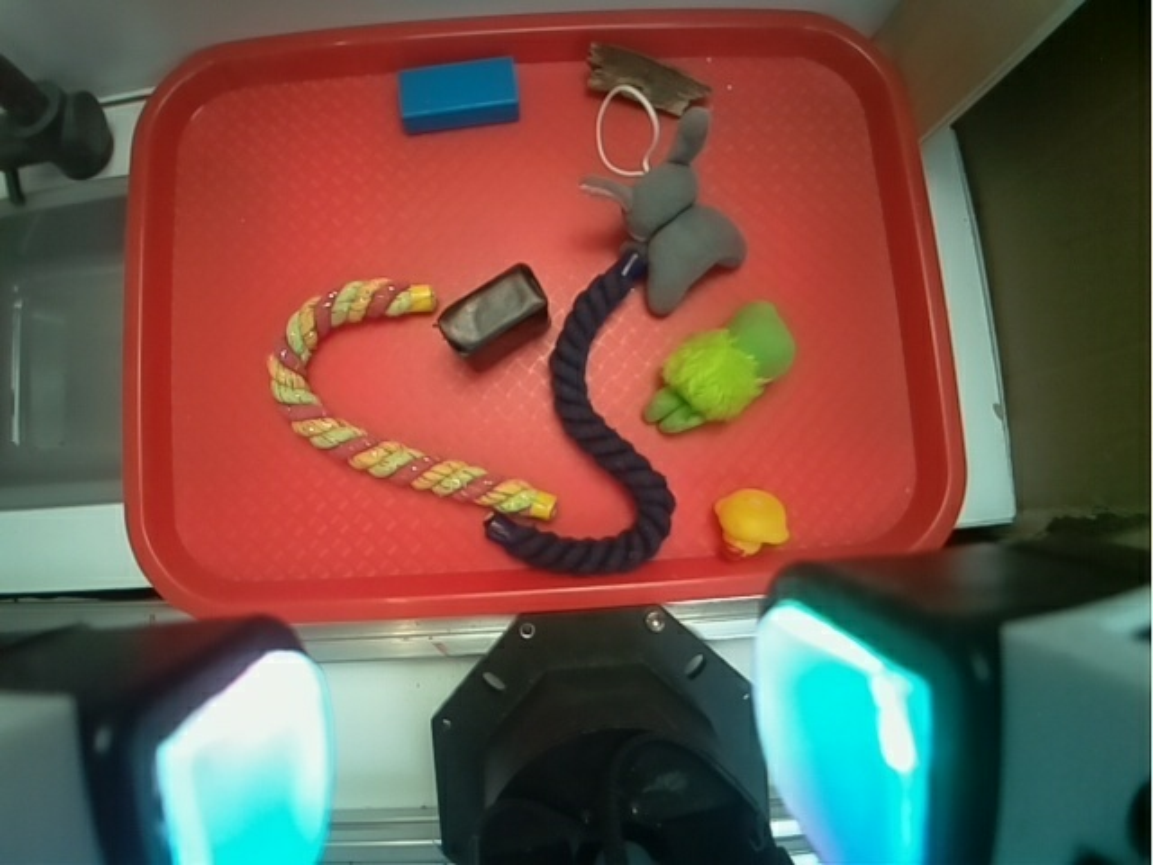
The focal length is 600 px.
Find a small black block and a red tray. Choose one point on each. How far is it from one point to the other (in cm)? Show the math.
Small black block: at (492, 312), depth: about 24.7 cm
Red tray: at (164, 217), depth: about 28.5 cm
Gap across the image: about 17.9 cm
Depth gap = 28.5 - 24.7 = 3.8 cm
Straight-line distance = sqrt(gap across the image^2 + depth gap^2) = sqrt(17.9^2 + 3.8^2) = 18.3 cm
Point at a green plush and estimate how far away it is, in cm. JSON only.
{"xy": [723, 370], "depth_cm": 26.3}
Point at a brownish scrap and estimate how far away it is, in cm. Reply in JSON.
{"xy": [645, 74], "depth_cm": 29.2}
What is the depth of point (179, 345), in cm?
28.4
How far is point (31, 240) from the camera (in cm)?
29.5
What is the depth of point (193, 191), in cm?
28.9
